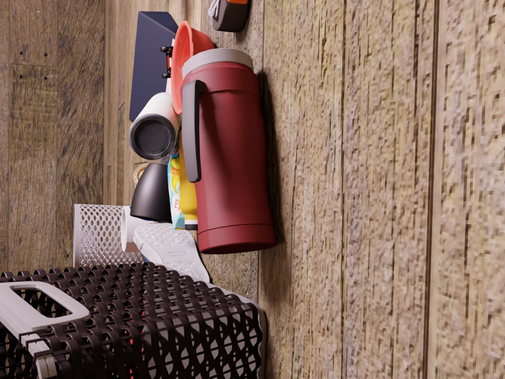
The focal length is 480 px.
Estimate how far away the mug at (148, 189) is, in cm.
89.1
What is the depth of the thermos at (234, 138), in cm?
48.7
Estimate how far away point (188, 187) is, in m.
0.675
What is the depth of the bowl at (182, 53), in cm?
69.5
